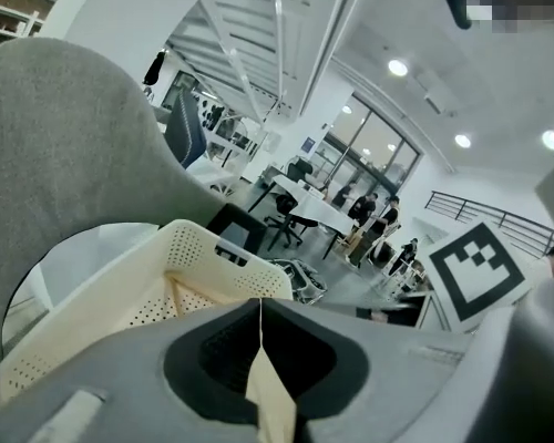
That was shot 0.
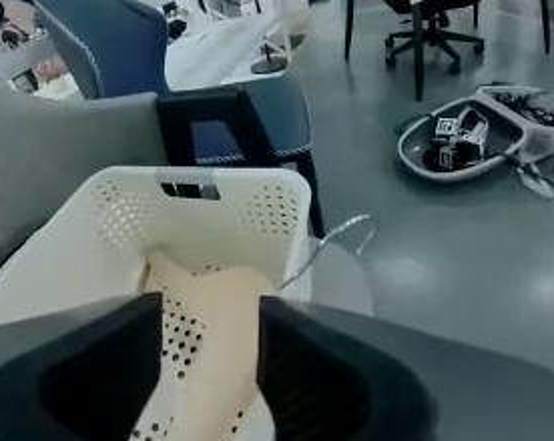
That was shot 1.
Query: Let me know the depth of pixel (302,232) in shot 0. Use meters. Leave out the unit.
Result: 2.90
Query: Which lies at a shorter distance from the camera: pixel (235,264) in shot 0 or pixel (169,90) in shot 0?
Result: pixel (235,264) in shot 0
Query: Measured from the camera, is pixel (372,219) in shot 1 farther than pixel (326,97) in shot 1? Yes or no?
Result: no
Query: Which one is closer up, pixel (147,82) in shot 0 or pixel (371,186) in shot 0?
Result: pixel (147,82) in shot 0
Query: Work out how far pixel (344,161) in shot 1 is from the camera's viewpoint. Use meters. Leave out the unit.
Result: 1.20
